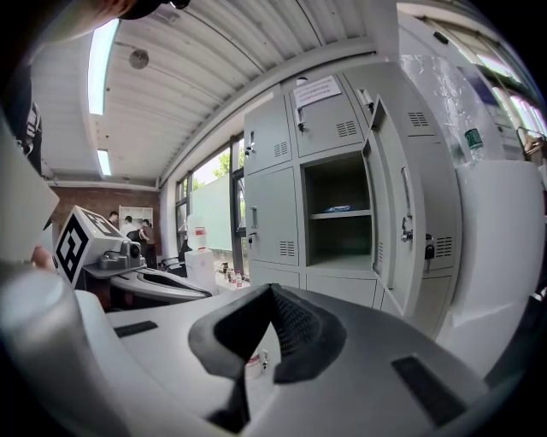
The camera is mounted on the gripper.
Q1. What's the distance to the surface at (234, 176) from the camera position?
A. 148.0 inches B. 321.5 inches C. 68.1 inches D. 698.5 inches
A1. C

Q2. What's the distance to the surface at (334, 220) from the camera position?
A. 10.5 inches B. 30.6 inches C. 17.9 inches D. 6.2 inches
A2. B

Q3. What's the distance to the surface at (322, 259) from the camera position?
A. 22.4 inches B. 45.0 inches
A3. A

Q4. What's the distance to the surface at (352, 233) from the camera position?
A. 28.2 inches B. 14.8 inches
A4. A

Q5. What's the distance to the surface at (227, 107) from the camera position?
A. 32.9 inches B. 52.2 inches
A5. B

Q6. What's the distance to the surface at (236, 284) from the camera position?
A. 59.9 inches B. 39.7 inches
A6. A

